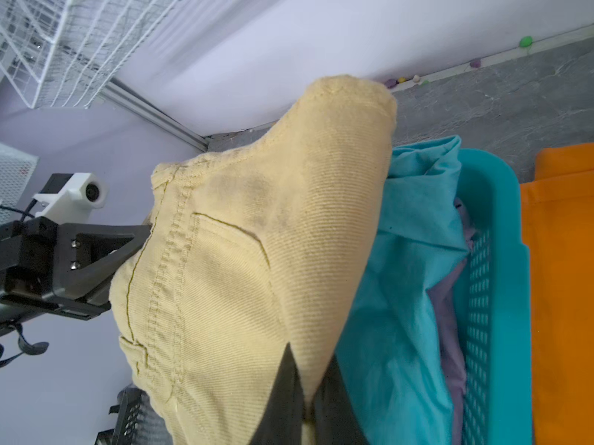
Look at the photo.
quick check: the spot at pixel x=438, y=146 or the spot at pixel x=428, y=91 closer to cam?
=> spot at pixel x=438, y=146
quick check: the spot at pixel x=149, y=105 or the spot at pixel x=339, y=409 closer to cam?
=> spot at pixel x=339, y=409
quick check: the spot at pixel x=20, y=112 or the spot at pixel x=585, y=187 closer to cam?
=> spot at pixel x=585, y=187
I'd like the distance from the camera to the spot at pixel x=262, y=302. (in centimetres) Leave out the unit.
=> 11.7
need distance the spot at pixel x=339, y=409 to the spot at pixel x=149, y=105
(in centimetres) Leave out the unit.
=> 74.3
